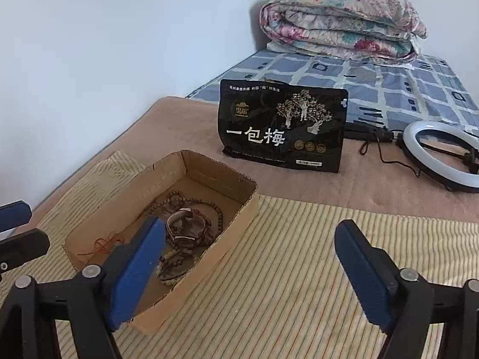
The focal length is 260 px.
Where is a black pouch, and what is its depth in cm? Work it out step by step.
Pixel: (269, 123)
Opposite edges: (218, 118), (343, 131)
Span in the image = sqrt((343 - 218)**2 + (131 - 118)**2) = 126 px
True span ~ 23.1 cm
Distance = focal length * true span / span in the image = 260 * 23.1 / 126 = 47.7 cm
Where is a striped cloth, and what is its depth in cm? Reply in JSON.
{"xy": [277, 327], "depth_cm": 24.8}
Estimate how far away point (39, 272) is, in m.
0.295
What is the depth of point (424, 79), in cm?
88.5
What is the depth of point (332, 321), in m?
0.244
